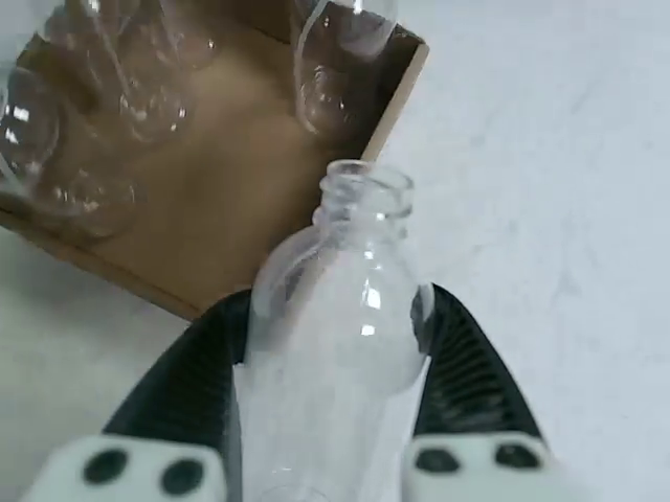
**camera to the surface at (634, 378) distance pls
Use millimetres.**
259 mm

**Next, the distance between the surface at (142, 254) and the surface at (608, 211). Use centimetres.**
27.4 cm

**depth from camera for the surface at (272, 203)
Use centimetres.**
27.4 cm

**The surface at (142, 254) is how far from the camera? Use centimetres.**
26.1 cm

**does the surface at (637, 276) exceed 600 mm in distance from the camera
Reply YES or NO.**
NO

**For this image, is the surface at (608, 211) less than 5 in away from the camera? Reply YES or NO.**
NO

